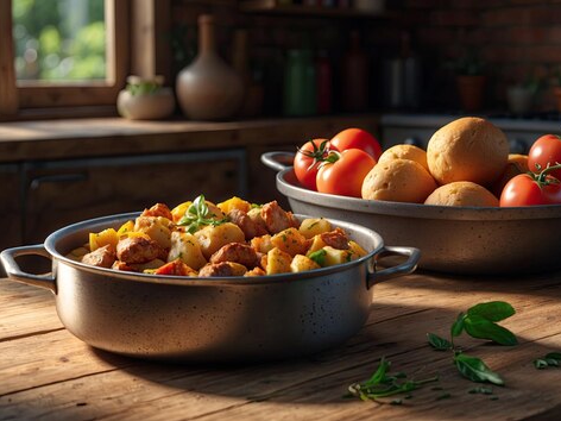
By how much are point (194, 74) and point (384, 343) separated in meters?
2.64

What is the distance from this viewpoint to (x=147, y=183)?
2935 millimetres

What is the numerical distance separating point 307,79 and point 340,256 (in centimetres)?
292

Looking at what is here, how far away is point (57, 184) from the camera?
2746mm

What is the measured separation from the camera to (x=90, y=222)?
1.05 metres

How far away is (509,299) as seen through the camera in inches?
43.1

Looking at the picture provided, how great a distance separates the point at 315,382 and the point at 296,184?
0.61 metres

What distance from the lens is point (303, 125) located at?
3345 mm

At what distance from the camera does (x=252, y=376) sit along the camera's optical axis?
832 mm

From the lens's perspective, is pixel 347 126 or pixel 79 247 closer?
pixel 79 247

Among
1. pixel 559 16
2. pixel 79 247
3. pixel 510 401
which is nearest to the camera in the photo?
pixel 510 401

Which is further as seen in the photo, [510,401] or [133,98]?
[133,98]

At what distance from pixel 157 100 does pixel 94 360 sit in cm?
257

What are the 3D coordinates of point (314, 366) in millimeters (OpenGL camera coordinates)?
(30, -141, -857)

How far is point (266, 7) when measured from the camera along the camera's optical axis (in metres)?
3.69

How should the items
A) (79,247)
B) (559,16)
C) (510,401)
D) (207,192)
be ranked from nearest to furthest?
(510,401) < (79,247) < (207,192) < (559,16)

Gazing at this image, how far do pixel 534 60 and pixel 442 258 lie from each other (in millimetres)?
3029

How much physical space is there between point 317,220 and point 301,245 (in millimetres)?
87

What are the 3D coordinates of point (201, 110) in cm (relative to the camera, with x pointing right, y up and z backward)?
(-28, 36, -344)

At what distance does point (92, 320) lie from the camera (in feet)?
2.80

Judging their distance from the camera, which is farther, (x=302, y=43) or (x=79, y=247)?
(x=302, y=43)

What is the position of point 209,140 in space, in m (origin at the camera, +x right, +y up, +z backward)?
(-0.23, 0.22, -3.07)

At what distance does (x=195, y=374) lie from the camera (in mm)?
845
